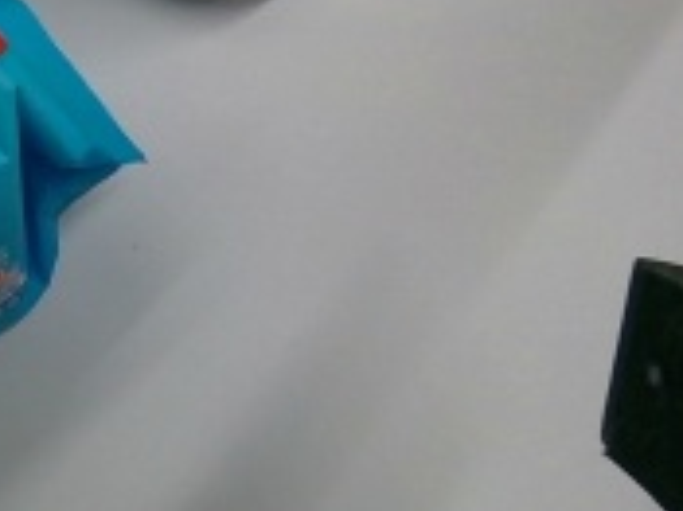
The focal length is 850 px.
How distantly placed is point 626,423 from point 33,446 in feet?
0.364

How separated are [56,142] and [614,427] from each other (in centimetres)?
10.0

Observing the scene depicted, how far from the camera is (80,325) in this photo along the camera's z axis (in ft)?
0.581

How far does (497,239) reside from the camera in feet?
0.748

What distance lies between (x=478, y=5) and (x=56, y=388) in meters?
0.178

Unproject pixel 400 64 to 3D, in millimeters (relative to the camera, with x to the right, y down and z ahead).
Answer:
(16, -55, 249)

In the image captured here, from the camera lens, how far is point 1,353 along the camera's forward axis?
16.8cm

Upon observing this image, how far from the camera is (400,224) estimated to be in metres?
0.220

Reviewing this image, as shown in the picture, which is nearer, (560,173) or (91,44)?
(91,44)

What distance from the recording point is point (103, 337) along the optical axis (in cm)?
17.8

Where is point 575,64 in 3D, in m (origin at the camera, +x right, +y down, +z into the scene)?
(0.069, -0.058, 0.273)

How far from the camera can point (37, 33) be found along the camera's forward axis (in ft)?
0.548

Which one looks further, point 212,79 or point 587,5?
point 587,5

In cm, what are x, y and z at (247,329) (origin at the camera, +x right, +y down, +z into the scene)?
(-2.2, 1.7, 19.1)

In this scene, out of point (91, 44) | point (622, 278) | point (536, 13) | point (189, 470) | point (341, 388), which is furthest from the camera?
point (536, 13)

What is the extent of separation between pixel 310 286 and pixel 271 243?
0.046 feet

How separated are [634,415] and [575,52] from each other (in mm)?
195

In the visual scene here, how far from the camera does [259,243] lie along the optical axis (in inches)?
7.98

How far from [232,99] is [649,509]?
13.8 cm

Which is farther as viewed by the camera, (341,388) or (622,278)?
(622,278)

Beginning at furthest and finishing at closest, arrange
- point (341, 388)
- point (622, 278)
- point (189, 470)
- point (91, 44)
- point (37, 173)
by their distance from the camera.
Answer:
point (622, 278) > point (91, 44) > point (341, 388) > point (189, 470) > point (37, 173)

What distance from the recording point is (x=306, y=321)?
197 mm

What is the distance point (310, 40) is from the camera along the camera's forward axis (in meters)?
0.242
